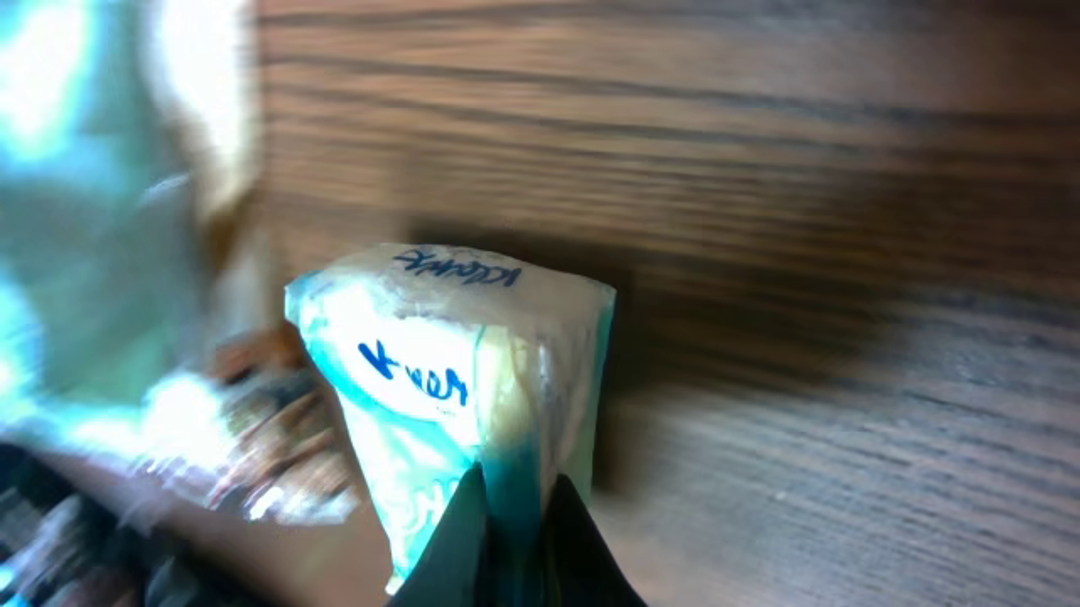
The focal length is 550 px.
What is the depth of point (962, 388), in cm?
7.0
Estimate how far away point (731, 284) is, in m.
0.079
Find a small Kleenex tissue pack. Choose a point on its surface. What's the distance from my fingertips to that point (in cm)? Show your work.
Where the fingertips would meet: at (534, 501), depth ~ 9.5 cm
Small Kleenex tissue pack: at (456, 334), depth ~ 7.9 cm
Ahead = object depth - fingertip depth = 7.9 - 9.5 = -1.6 cm
Right of the fingertips ~ -1.1 cm
Down from the fingertips ~ -3.0 cm
Distance = sqrt(ahead**2 + right**2 + down**2) = sqrt((-1.6)**2 + (-1.1)**2 + (-3.0)**2) = 3.6 cm
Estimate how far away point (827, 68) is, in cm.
6.1
